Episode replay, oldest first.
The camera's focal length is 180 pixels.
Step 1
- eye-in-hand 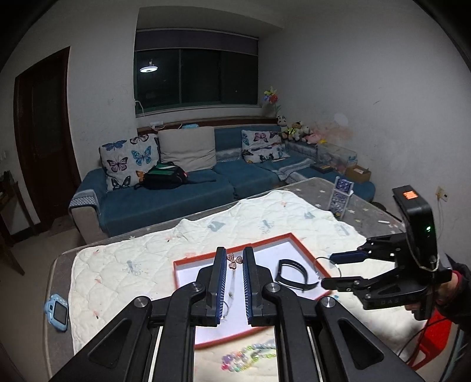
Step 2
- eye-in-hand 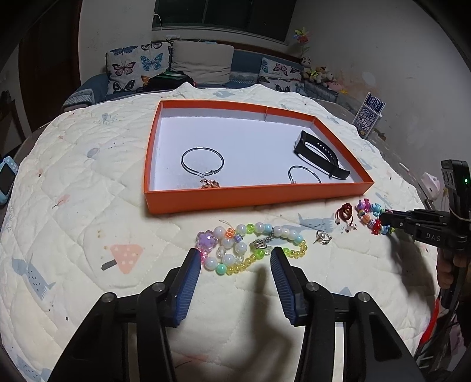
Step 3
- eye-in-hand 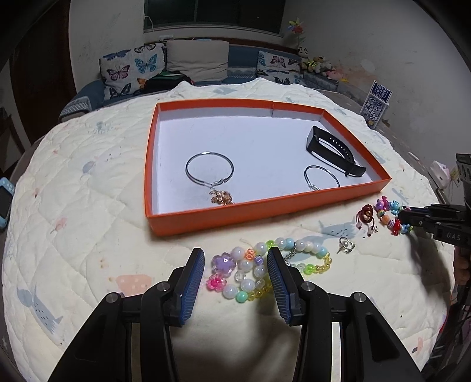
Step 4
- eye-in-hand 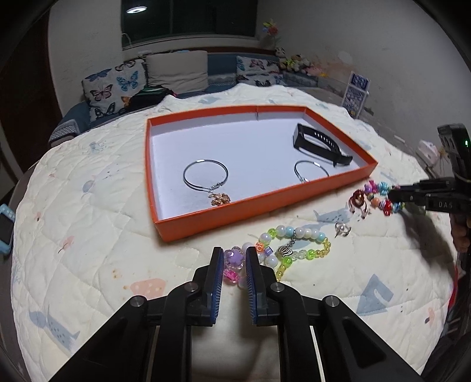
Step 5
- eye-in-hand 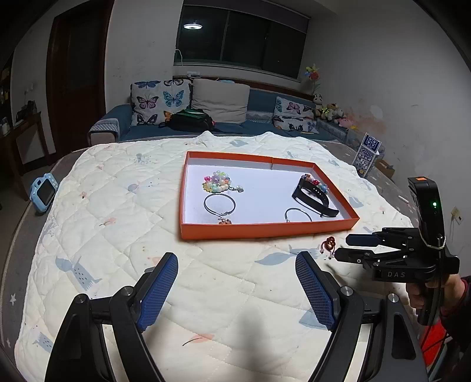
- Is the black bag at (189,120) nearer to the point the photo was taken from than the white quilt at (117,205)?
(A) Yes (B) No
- (B) No
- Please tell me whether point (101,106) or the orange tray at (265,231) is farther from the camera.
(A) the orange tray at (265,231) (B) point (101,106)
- (B) point (101,106)
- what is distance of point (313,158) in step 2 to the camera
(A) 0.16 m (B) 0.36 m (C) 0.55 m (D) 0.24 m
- (D) 0.24 m
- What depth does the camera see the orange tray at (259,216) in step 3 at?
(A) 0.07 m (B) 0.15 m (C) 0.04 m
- (B) 0.15 m
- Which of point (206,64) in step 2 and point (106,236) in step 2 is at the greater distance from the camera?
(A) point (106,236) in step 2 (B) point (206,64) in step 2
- (B) point (206,64) in step 2
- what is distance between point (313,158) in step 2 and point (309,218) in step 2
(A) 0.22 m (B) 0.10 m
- (B) 0.10 m
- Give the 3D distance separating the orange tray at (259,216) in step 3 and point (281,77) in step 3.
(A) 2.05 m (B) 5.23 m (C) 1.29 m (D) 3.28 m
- (A) 2.05 m
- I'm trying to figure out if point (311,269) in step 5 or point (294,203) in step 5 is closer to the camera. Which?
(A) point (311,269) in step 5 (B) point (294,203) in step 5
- (A) point (311,269) in step 5
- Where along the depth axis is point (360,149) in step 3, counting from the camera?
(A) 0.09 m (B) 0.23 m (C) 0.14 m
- (B) 0.23 m
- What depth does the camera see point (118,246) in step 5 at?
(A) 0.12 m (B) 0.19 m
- (B) 0.19 m
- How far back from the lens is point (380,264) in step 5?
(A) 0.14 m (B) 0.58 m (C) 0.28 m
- (A) 0.14 m
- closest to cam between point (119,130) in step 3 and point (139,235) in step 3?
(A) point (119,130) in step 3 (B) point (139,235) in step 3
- (B) point (139,235) in step 3
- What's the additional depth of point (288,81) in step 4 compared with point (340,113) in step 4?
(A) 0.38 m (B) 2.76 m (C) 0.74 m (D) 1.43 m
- (D) 1.43 m
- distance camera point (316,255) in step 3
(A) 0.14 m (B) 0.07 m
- (A) 0.14 m
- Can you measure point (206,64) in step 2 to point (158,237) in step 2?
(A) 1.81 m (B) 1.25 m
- (A) 1.81 m
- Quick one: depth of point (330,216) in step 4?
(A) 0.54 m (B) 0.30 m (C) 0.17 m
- (C) 0.17 m
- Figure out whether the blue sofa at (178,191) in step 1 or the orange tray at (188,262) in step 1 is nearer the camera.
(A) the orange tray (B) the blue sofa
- (A) the orange tray
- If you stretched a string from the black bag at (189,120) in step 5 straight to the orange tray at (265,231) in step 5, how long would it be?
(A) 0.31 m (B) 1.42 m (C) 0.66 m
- (B) 1.42 m
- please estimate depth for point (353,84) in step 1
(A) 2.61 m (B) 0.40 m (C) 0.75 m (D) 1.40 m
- (D) 1.40 m
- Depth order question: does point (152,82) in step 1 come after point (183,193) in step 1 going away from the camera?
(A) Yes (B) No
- (A) Yes
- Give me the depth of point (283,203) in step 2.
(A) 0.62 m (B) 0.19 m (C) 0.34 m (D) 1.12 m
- (B) 0.19 m
